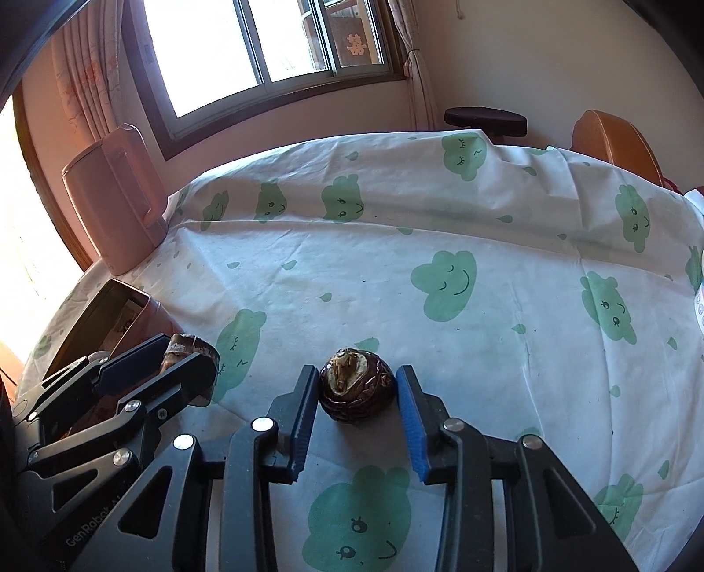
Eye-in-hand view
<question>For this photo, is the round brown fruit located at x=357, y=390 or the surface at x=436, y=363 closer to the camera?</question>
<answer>round brown fruit located at x=357, y=390</answer>
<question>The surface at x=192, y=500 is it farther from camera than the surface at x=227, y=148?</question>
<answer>Nope.</answer>
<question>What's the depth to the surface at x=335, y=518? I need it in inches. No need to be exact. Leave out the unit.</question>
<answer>4</answer>
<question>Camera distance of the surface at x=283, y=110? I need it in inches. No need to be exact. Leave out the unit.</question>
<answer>42</answer>
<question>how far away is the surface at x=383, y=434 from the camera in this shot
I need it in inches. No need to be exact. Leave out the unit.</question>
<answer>5</answer>
